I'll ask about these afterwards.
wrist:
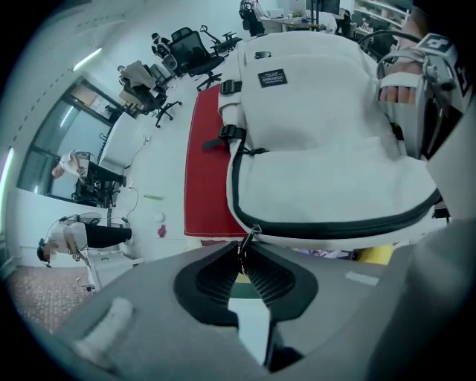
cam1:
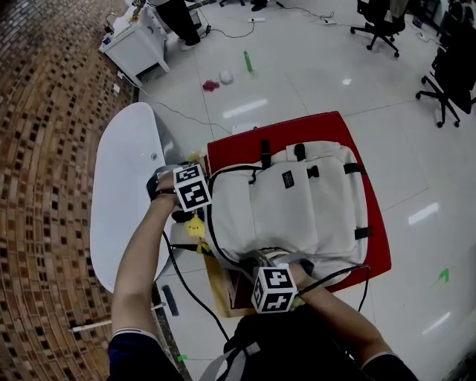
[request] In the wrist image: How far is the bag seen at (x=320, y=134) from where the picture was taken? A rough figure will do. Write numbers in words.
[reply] fourteen centimetres
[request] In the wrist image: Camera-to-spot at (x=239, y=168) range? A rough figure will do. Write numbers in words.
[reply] nineteen centimetres
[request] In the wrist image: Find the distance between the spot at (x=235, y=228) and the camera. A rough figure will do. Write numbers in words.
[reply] nineteen centimetres
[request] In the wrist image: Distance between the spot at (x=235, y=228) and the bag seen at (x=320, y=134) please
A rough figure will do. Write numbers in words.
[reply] twenty-one centimetres
